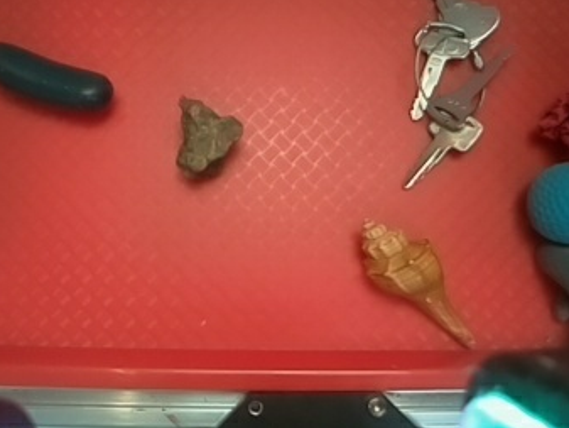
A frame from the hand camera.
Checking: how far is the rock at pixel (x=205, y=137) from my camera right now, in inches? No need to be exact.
11 inches
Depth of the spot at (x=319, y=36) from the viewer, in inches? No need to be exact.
12 inches
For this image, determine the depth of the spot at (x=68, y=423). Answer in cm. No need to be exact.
27 centimetres
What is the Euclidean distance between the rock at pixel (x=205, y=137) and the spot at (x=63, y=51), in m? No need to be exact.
0.09 metres
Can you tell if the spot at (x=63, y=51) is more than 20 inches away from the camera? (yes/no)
No
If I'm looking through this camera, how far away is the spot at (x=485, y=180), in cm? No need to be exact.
30 centimetres
